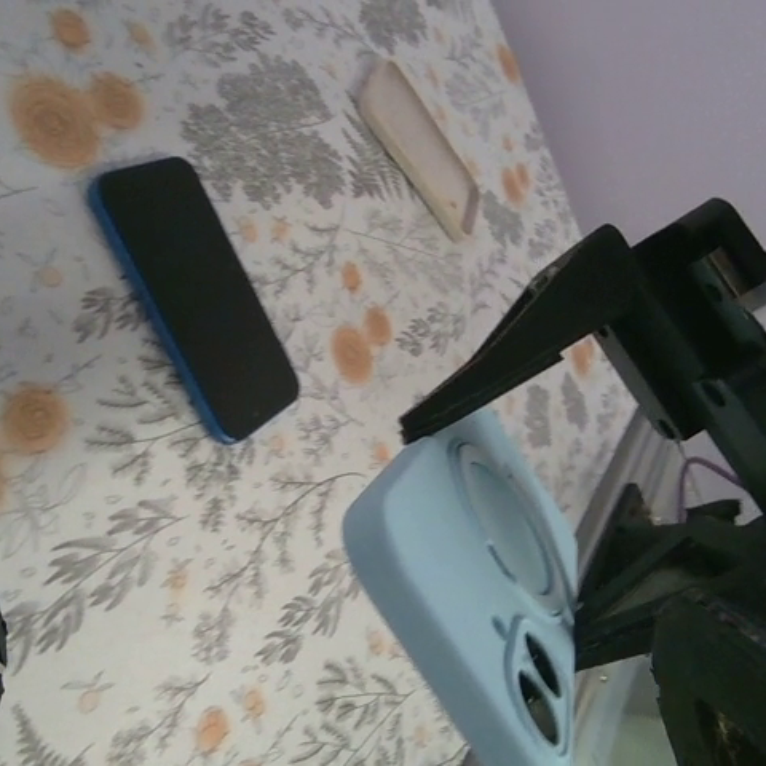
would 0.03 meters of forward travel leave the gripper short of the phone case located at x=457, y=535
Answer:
yes
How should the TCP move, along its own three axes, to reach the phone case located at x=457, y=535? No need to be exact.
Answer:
Go 3 centimeters to the right, 4 centimeters down and 7 centimeters forward.
